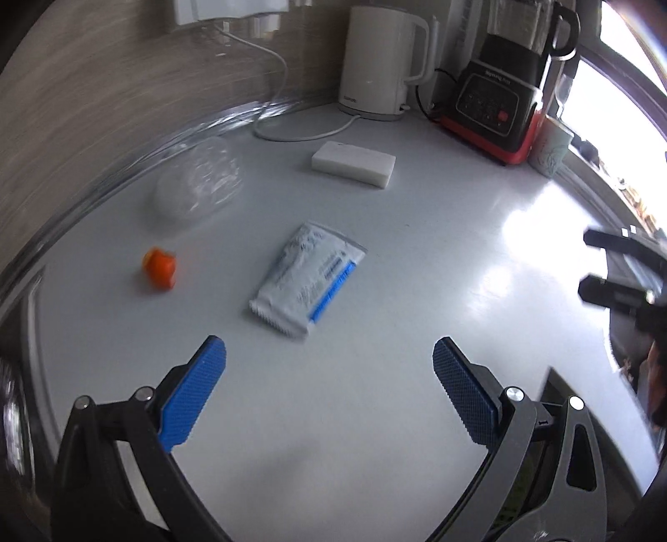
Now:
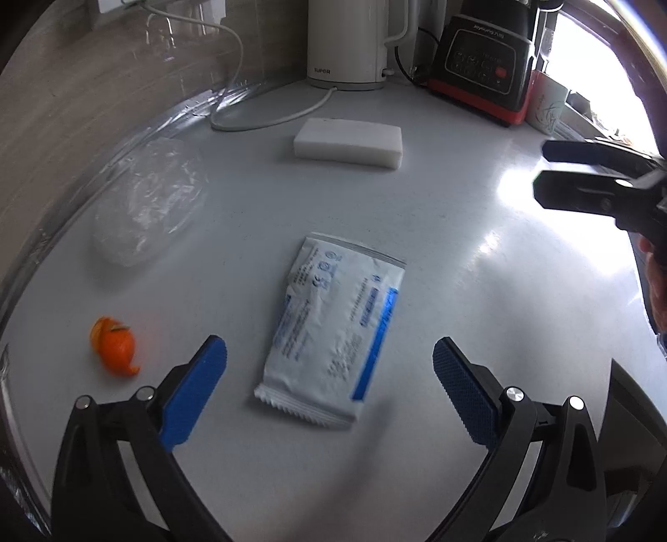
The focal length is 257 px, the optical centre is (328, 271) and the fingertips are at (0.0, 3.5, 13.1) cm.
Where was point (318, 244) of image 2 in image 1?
[310, 227]
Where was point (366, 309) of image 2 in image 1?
[330, 269]
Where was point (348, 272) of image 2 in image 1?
[325, 246]
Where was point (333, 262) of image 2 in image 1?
[317, 238]
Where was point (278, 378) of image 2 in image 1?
[266, 297]
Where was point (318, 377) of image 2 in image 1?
[290, 300]
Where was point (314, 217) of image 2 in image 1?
[313, 212]
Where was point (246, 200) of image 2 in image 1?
[271, 193]
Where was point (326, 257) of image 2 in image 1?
[313, 235]
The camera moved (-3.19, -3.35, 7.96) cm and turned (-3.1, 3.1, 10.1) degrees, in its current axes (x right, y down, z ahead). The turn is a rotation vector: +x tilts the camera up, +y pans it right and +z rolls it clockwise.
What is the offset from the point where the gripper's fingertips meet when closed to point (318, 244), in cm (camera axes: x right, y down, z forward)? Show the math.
In image 1: (310, 227)
Lens distortion: small
Without the rotation = (310, 227) rotated by (3.1, -3.1, -10.1) degrees = (287, 217)
Shift in x = 287 − 318 = -31 px
Pixels from centre = 287 − 328 = -41 px
Depth = (focal length × move right − pixels from centre × move ahead) / shift = (257 × (-3.19) − (-41) × 7.96) / (-31) = (-819.83 − (-326.36)) / (-31) = -493.47 / (-31) = 15.9 cm
Right of the camera = (x − centre x) × depth / focal length = (318 − 328) × 15.9 / 257 = -0.6 cm
Down from the camera = (y − centre y) × depth / focal length = (244 − 271) × 15.9 / 257 = -1.7 cm
Offset = (right, down, depth) − fingertips = (-0.6, -1.7, 15.9) − (0.0, 3.5, 13.1) = (-0.6, -5.2, 2.8) cm
Between the fingers? no
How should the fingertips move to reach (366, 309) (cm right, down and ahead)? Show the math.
In image 1: (330, 269)
Lens distortion: small
Without the rotation = (330, 269) rotated by (3.1, -3.1, -10.1) degrees = (315, 256)
Shift in y = 256 − 309 = -53 px
Pixels from centre = 256 − 271 = -15 px
Depth = (focal length × move down − pixels from centre × move ahead) / shift = (257 × (-3.35) − (-15) × 7.96) / (-53) = (-860.95 − (-119.4)) / (-53) = -741.55 / (-53) = 14.0 cm
Right of the camera = (x − centre x) × depth / focal length = (366 − 328) × 14.0 / 257 = 2.1 cm
Down from the camera = (y − centre y) × depth / focal length = (309 − 271) × 14.0 / 257 = 2.1 cm
Offset = (right, down, depth) − fingertips = (2.1, 2.1, 14.0) − (0.0, 3.5, 13.1) = (2.1, -1.4, 0.9) cm
Between the fingers? maybe
